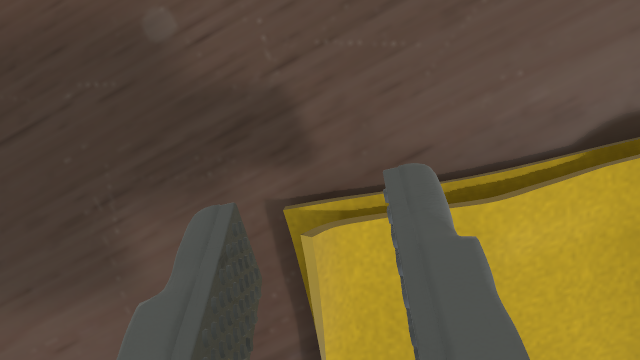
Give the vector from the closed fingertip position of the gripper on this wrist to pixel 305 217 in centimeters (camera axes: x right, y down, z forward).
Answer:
(-0.4, 0.6, 3.2)

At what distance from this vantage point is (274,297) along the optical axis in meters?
0.188

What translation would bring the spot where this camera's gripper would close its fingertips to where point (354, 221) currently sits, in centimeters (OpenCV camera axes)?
(1.0, 0.7, 2.4)

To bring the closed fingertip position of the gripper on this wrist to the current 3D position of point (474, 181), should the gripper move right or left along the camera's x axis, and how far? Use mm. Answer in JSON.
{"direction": "right", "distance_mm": 45}

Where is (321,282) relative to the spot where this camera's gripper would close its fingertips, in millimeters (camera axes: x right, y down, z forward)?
(0, 24, 21)

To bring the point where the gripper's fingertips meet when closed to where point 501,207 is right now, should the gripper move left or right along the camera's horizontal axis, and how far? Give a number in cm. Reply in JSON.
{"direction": "right", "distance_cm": 5.0}

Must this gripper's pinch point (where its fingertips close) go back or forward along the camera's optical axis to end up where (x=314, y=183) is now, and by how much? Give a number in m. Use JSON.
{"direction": "forward", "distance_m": 0.036}

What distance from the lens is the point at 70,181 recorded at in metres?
0.190

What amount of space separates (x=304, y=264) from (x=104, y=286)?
67 millimetres

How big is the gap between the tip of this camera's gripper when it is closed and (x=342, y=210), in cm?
3.2

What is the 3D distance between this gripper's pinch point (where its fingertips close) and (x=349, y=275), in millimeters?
36

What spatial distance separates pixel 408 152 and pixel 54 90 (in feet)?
0.366

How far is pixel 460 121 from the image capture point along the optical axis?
0.176 meters

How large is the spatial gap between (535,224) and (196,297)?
0.104m

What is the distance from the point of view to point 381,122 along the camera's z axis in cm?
17.8

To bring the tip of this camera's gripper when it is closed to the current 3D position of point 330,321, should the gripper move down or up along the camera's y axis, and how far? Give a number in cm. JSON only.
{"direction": "down", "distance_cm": 3.6}

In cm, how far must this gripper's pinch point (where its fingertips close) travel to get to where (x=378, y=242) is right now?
3.3

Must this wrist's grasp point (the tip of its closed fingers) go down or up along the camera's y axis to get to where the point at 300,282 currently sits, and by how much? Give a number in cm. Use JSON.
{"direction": "down", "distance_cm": 2.7}

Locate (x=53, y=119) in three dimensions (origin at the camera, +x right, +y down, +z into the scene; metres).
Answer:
(-0.084, -0.019, 0.188)

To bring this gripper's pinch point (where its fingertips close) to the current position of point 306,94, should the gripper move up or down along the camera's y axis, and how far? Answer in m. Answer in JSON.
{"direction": "up", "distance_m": 0.031}
